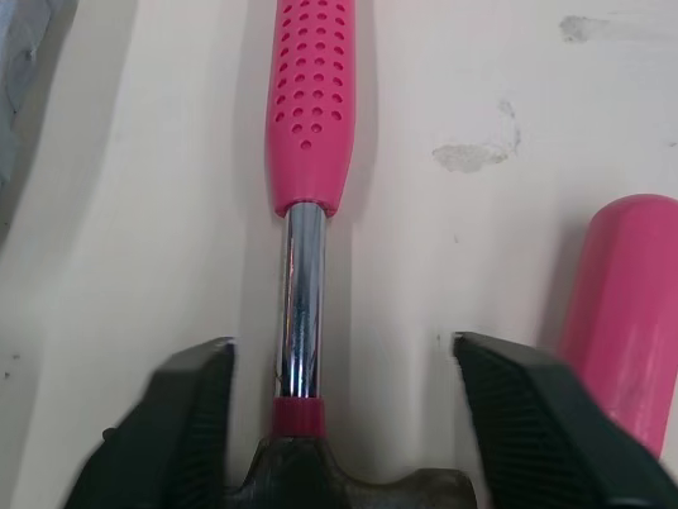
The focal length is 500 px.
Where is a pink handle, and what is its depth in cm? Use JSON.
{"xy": [311, 98], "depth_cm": 11.6}
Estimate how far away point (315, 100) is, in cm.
11.6
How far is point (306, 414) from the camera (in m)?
0.099
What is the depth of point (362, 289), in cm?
11.4
